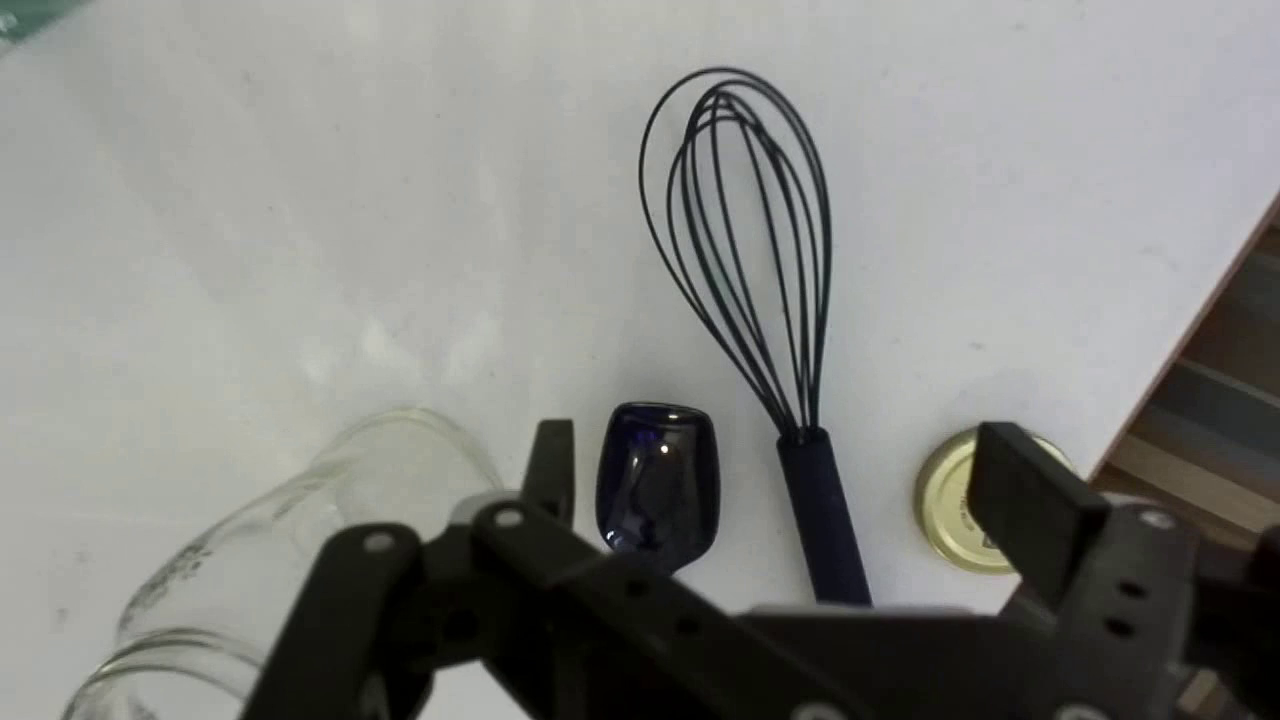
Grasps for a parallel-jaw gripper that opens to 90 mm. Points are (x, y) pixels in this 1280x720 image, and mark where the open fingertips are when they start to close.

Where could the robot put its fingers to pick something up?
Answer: [[746, 436], [846, 415]]

